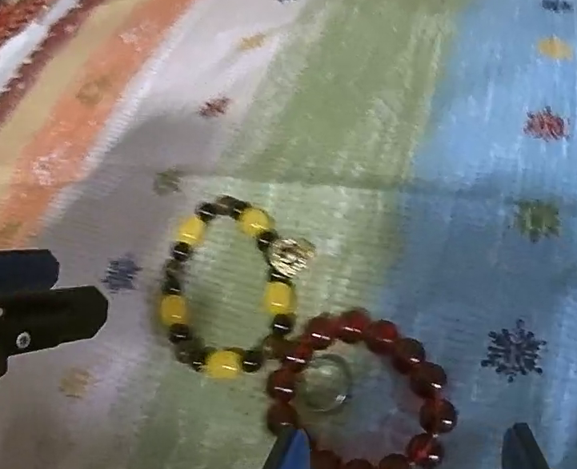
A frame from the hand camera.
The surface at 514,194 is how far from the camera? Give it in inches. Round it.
Estimated at 8 inches.
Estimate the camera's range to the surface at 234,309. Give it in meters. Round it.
0.22 meters.
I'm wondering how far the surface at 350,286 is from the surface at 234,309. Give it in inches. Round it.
Estimated: 2 inches.
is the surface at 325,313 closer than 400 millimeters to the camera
Yes
